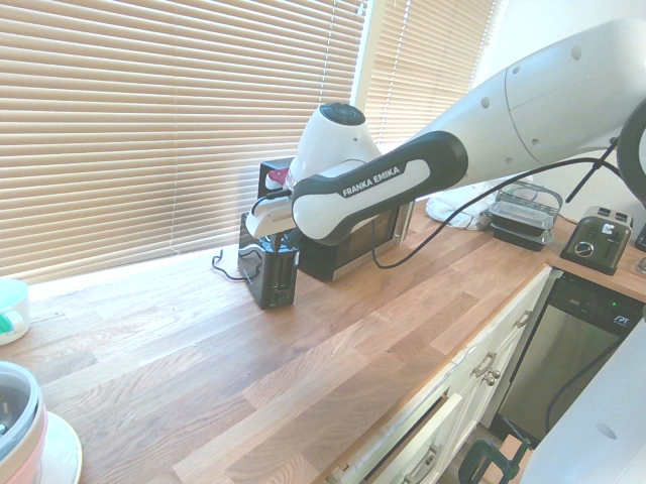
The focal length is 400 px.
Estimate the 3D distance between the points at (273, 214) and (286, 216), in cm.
4.0
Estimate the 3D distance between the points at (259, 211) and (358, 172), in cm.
24.2
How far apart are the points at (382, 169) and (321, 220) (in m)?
0.11
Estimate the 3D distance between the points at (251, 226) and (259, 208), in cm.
4.4
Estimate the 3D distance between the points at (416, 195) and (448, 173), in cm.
4.3
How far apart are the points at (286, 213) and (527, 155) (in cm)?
39.7
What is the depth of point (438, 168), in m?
0.42
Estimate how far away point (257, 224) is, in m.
0.68
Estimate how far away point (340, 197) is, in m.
0.50
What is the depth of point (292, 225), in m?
0.74
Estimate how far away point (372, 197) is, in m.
0.47
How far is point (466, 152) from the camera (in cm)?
41.0
